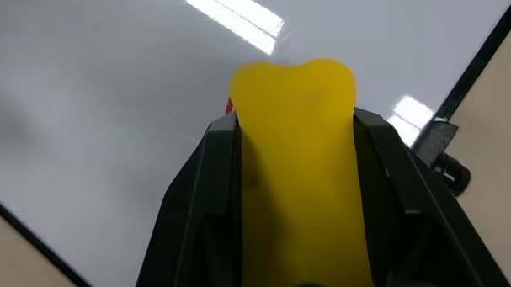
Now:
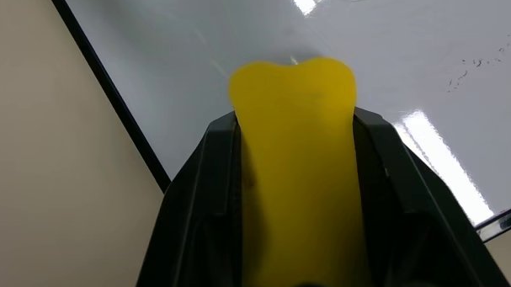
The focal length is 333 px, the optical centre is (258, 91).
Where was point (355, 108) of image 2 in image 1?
on the gripper
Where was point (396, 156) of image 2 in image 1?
on the gripper
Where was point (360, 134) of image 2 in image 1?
on the gripper
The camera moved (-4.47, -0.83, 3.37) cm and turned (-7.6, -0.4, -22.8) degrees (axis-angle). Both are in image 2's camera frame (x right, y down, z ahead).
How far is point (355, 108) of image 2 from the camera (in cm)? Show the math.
Match in image 1: it moves with the camera, so can't triangulate
Depth by eye ≈ 9.1 cm
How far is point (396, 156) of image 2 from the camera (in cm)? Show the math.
Match in image 1: it moves with the camera, so can't triangulate
Depth by eye ≈ 6.9 cm
